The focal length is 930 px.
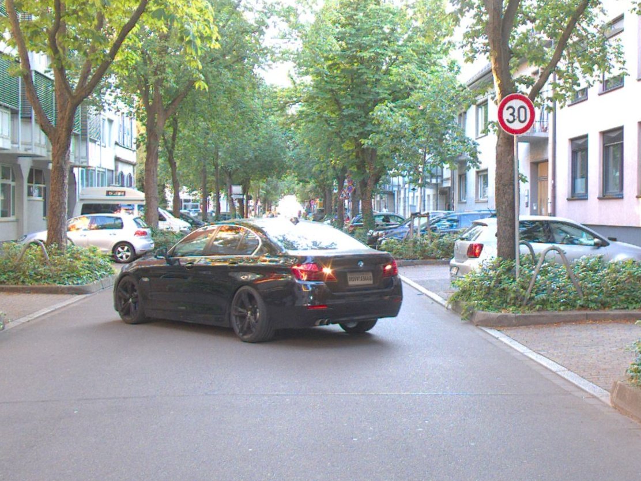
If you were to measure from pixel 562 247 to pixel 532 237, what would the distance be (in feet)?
1.95

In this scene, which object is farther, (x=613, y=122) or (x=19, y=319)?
(x=613, y=122)

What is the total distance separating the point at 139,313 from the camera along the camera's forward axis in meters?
13.4

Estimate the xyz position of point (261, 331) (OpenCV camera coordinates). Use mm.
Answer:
(-685, 1020, 11102)

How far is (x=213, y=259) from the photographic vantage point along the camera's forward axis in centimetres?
1196

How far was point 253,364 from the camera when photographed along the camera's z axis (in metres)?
9.55

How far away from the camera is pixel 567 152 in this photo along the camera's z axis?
3080cm

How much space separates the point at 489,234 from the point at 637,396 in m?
9.36

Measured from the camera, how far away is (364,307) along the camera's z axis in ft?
36.0

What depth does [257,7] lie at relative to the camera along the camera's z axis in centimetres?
3062

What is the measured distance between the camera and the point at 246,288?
37.2 feet

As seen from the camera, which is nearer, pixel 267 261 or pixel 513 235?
pixel 267 261

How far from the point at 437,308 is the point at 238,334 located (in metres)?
5.08

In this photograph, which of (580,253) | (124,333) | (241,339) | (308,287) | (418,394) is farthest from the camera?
(580,253)

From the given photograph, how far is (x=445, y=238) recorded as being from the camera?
27699 millimetres

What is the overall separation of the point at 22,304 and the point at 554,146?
2106 centimetres

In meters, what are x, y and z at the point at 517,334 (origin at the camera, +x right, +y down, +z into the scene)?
(2.58, 1.18, 12.11)

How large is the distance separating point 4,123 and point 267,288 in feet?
76.3

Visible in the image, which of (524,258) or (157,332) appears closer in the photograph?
(157,332)

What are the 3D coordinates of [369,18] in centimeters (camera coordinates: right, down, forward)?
(198, -861, 3775)

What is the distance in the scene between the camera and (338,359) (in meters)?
10.1

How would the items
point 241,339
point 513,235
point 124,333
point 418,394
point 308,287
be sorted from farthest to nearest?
point 513,235, point 124,333, point 241,339, point 308,287, point 418,394

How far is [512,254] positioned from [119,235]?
1834 cm
